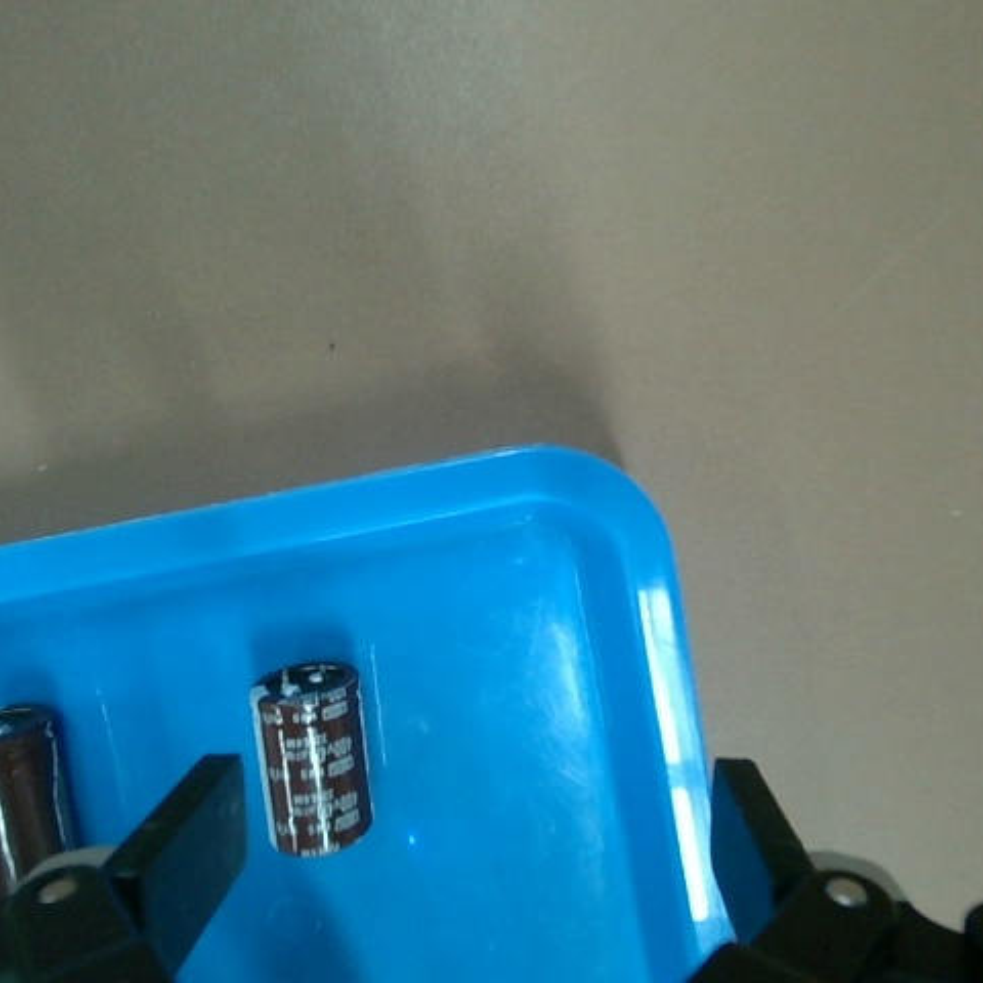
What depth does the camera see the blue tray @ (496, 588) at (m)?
The distance from the camera to the blue tray @ (496, 588) is 0.238 m.
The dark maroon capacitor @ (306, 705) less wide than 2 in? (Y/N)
Y.
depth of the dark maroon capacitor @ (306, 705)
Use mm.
The camera sees the dark maroon capacitor @ (306, 705) at a depth of 209 mm.
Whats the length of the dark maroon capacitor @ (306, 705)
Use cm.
The overall length of the dark maroon capacitor @ (306, 705) works out to 5.1 cm.
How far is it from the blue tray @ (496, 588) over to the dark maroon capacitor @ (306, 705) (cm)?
The actual distance between the blue tray @ (496, 588) and the dark maroon capacitor @ (306, 705) is close to 6.3 cm.
